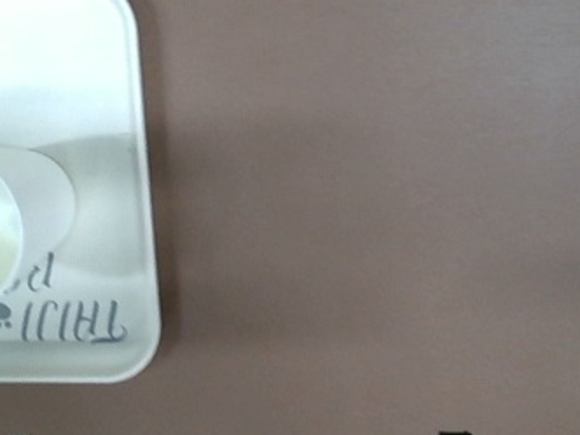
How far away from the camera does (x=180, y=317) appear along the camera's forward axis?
37.6cm

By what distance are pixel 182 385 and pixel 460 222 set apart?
0.583ft

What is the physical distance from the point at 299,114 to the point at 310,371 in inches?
5.51

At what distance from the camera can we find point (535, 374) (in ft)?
1.187

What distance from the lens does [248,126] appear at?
0.354 metres

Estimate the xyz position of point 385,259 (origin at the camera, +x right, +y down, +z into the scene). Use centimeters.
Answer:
(5.0, 2.2, 35.9)

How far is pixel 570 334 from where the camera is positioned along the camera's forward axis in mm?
356

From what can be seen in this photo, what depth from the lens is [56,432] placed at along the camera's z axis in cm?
39.6

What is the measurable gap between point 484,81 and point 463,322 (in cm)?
12.6

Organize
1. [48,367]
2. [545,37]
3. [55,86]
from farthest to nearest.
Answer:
[48,367] > [55,86] > [545,37]

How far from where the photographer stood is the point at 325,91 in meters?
0.347

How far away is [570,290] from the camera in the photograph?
352mm

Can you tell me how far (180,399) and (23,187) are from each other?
0.153 meters

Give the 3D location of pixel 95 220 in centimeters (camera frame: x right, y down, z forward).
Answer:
(-10.6, 0.2, 36.7)

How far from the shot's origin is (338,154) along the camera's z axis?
1.155 ft

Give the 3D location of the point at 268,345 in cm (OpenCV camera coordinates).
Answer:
(-1.2, 7.0, 37.4)

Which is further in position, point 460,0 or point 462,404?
point 462,404

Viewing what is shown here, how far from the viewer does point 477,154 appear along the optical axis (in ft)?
1.132

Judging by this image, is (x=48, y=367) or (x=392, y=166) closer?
(x=392, y=166)

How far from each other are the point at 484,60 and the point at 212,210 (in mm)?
160

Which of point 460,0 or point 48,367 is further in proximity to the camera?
point 48,367

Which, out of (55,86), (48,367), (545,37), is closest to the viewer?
(545,37)

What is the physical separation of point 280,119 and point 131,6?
3.85 inches
